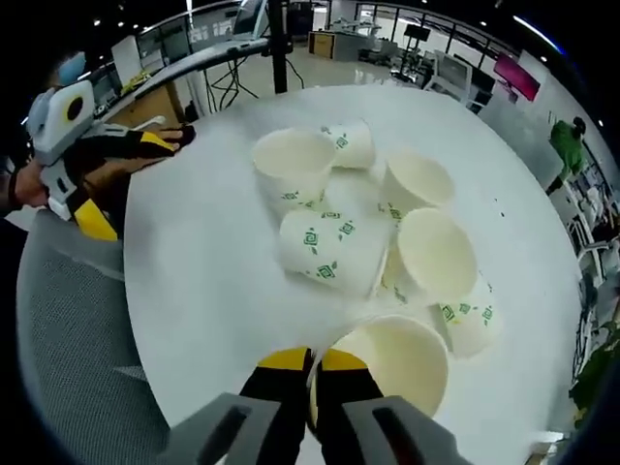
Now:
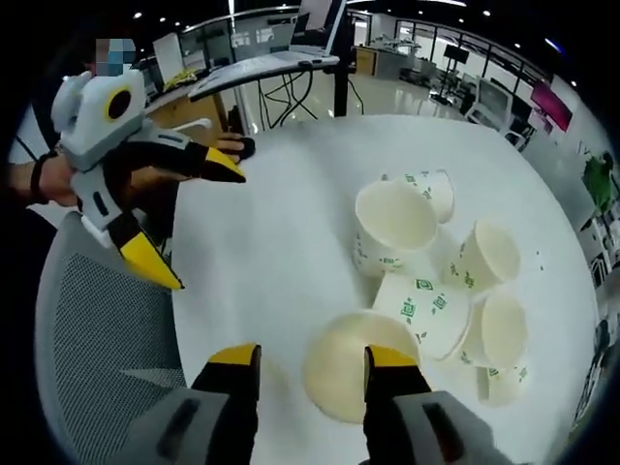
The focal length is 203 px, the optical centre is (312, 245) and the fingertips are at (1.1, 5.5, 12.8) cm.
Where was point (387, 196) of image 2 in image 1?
[283, 139]
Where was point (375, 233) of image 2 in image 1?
[270, 172]
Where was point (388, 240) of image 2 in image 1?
[283, 175]
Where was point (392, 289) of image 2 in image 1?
[293, 221]
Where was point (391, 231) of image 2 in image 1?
[287, 167]
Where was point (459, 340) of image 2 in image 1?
[379, 268]
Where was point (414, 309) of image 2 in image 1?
[317, 237]
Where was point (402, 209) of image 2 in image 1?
[298, 148]
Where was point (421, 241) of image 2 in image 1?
[315, 169]
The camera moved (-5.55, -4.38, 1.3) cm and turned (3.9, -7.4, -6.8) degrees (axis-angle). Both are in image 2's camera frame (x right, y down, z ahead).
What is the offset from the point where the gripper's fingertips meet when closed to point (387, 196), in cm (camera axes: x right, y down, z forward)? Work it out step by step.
Match in image 1: (283, 139)
Lens distortion: too large to triangulate
Depth ~ 16.7 cm
Right of the camera ~ 6.6 cm
Down from the camera ~ -4.4 cm
From the fingertips = (right, down, depth) - fingertips = (6.6, -4.4, 16.7) - (1.1, 5.5, 12.8) = (5.5, -9.9, 3.9) cm
Between the fingers? no
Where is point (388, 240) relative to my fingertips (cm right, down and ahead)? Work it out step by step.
Match in image 1: (283, 175)
Lens distortion: too large to triangulate
Depth ~ 14.8 cm
Right of the camera ~ 5.9 cm
Down from the camera ~ -0.4 cm
From the fingertips = (right, down, depth) - fingertips = (5.9, -0.4, 14.8) - (1.1, 5.5, 12.8) = (4.8, -5.9, 2.0) cm
Between the fingers? no
